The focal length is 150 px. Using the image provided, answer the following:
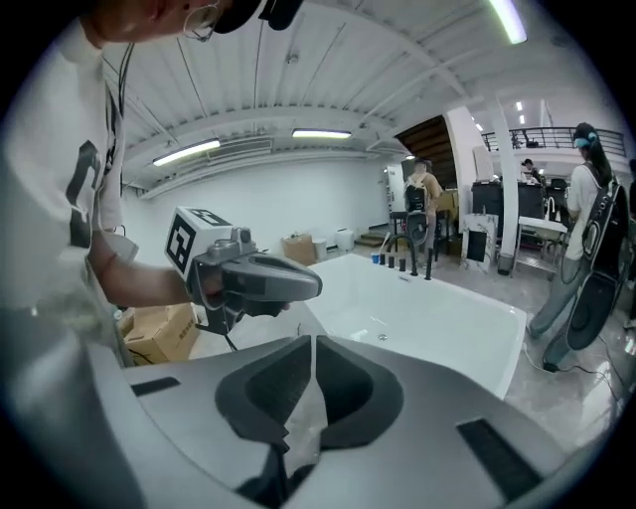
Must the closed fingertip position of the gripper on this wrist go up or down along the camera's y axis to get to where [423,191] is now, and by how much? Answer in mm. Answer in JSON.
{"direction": "up", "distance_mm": 953}

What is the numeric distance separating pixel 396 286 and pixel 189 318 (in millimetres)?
2081

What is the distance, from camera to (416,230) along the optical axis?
1.845 m

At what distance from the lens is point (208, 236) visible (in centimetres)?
15.8

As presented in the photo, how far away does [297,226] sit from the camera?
12.141 feet

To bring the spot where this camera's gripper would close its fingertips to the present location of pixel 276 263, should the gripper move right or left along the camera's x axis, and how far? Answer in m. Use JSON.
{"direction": "left", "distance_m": 0.046}

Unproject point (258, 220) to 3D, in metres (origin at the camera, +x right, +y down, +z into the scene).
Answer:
(-1.350, -0.931, 3.346)

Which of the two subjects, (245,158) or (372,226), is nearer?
(245,158)

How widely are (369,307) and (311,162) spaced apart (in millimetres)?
3702

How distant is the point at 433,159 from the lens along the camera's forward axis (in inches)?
108.47

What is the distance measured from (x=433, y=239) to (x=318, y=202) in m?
2.792

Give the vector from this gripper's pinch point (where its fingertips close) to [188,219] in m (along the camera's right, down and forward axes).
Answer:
(-0.149, -0.103, 0.041)

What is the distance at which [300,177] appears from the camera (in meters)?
3.455

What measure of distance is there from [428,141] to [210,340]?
533.3 cm

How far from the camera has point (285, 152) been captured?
9.621ft

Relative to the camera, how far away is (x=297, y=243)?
312.7cm

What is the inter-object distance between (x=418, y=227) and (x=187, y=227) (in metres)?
2.322

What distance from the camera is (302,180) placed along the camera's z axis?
348.7 centimetres

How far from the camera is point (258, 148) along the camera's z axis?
2.438 metres

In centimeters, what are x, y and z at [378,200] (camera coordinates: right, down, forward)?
(197.6, -190.2, 442.0)

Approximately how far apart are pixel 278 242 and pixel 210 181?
216.5 centimetres

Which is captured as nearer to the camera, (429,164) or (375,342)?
(375,342)

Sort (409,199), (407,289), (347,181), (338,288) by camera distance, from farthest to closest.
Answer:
1. (347,181)
2. (409,199)
3. (338,288)
4. (407,289)

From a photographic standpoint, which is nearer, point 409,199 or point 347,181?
point 409,199

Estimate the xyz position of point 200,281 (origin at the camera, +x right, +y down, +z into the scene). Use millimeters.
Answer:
(-139, 26, 153)

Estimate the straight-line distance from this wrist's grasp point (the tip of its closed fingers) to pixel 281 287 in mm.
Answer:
66

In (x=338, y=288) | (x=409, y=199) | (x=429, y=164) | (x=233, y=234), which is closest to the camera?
(x=233, y=234)
